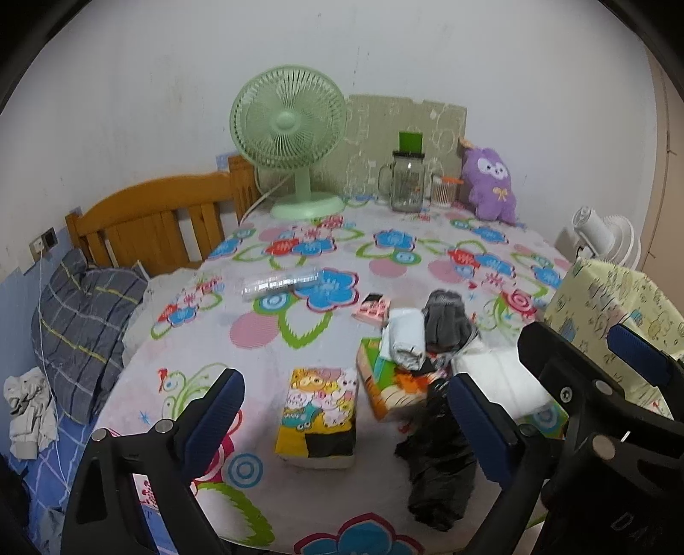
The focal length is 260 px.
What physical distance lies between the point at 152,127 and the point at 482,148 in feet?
3.192

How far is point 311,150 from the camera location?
42.7 centimetres

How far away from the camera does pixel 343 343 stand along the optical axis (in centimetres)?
25.4

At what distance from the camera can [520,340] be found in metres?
0.090

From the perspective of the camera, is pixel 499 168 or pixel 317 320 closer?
pixel 317 320

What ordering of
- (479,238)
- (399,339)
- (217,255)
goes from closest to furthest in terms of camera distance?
(399,339)
(217,255)
(479,238)

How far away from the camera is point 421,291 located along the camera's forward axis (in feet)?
1.049

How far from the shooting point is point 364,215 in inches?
21.44

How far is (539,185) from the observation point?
0.607 meters

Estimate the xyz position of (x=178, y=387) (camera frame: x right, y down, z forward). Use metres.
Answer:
(-0.159, 0.084, 0.205)

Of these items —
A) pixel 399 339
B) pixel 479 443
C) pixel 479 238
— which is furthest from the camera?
pixel 479 238

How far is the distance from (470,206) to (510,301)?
15.77 inches

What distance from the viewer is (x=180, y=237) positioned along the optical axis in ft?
2.390

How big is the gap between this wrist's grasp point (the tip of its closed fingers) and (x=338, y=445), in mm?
60

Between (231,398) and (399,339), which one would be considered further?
(399,339)

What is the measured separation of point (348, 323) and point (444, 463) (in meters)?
0.175

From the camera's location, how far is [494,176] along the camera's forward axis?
51.9 cm

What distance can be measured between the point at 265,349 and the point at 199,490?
151 mm

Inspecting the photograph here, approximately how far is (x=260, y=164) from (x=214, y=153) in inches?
11.57

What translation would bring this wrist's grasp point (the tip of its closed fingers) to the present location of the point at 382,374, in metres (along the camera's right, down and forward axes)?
(0.028, 0.022, 0.059)

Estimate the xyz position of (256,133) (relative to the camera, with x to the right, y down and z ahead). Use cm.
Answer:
(-16.0, -30.0, 38.9)

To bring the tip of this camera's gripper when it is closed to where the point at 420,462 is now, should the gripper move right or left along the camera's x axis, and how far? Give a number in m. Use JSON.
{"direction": "right", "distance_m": 0.048}

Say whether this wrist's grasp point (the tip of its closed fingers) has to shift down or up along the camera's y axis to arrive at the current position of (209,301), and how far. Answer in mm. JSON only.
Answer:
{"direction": "up", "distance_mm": 32}

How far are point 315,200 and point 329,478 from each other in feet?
1.835

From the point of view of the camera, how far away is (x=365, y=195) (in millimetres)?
680

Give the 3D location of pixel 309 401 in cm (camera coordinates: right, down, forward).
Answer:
(-2.5, 7.2, 17.4)

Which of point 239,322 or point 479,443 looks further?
point 239,322
